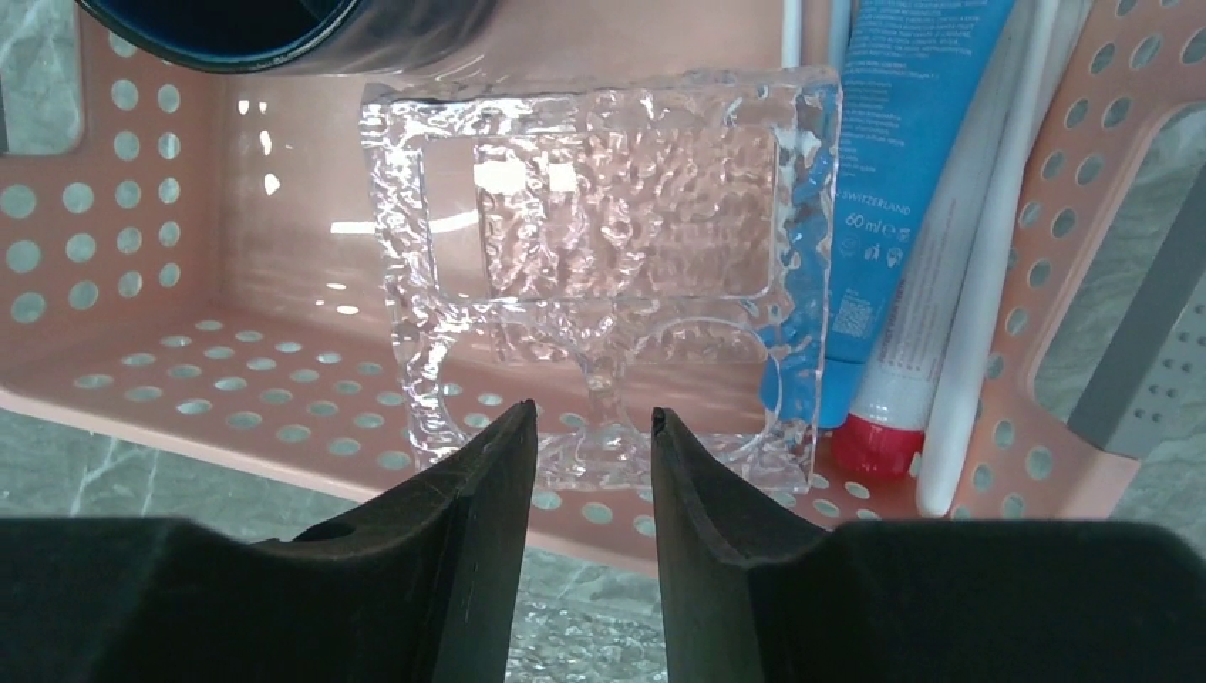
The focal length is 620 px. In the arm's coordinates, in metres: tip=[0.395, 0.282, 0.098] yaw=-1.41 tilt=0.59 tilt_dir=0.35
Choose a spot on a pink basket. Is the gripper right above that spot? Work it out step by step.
Pink basket: at (194, 326)
Where the gripper would land: (591, 412)
Gap right in the image ≈ -0.148 m
Gap up in the image ≈ 0.003 m
Image right, in the arm's axes = (cos(yaw), sin(yaw)) = (cos(-1.41), sin(-1.41)) = (0.160, -0.987)
Image up, in the arm's axes = (-sin(yaw), cos(yaw)) = (0.987, 0.160)
Move = gap right × image right + gap up × image up = -0.148 × (0.160, -0.987) + 0.003 × (0.987, 0.160) = (-0.021, 0.147) m
New position = tip + move = (0.395, 0.282) + (-0.021, 0.147) = (0.374, 0.429) m
Length of the move = √((-0.021)² + 0.147²) = 0.148 m
Lined up (within 0.02 m)? 0.148 ≥ 0.02, so no
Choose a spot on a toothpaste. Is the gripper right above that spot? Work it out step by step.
Toothpaste: at (923, 41)
Where the gripper would land: (591, 412)
Gap right in the image ≈ 0.084 m
Gap up in the image ≈ 0.090 m
Image right, in the arm's axes = (cos(yaw), sin(yaw)) = (cos(-1.41), sin(-1.41)) = (0.160, -0.987)
Image up, in the arm's axes = (-sin(yaw), cos(yaw)) = (0.987, 0.160)
Move = gap right × image right + gap up × image up = 0.084 × (0.160, -0.987) + 0.090 × (0.987, 0.160) = (0.102, -0.069) m
New position = tip + move = (0.395, 0.282) + (0.102, -0.069) = (0.497, 0.213) m
Length of the move = √(0.102² + (-0.069)²) = 0.123 m
Lined up (within 0.02 m)? 0.123 ≥ 0.02, so no
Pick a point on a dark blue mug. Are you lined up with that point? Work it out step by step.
Dark blue mug: at (223, 36)
Where the gripper would land: (591, 412)
Gap right in the image ≈ -0.086 m
Gap up in the image ≈ 0.087 m
Image right, in the arm's axes = (cos(yaw), sin(yaw)) = (cos(-1.41), sin(-1.41)) = (0.160, -0.987)
Image up, in the arm's axes = (-sin(yaw), cos(yaw)) = (0.987, 0.160)
Move = gap right × image right + gap up × image up = -0.086 × (0.160, -0.987) + 0.087 × (0.987, 0.160) = (0.072, 0.099) m
New position = tip + move = (0.395, 0.282) + (0.072, 0.099) = (0.467, 0.381) m
Length of the move = √(0.072² + 0.099²) = 0.122 m
Lined up (within 0.02 m)? 0.122 ≥ 0.02, so no
